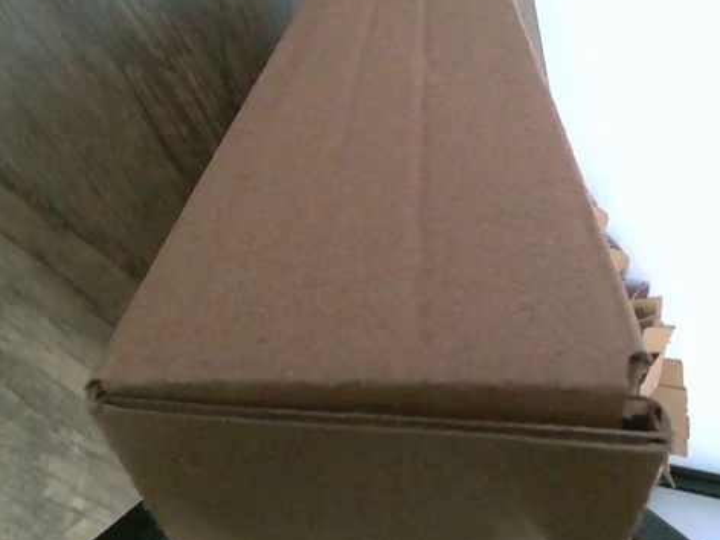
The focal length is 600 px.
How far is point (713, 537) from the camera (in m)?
0.874
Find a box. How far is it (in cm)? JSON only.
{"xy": [363, 398], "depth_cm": 5.3}
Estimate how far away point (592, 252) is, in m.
0.064
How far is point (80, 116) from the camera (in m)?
0.140
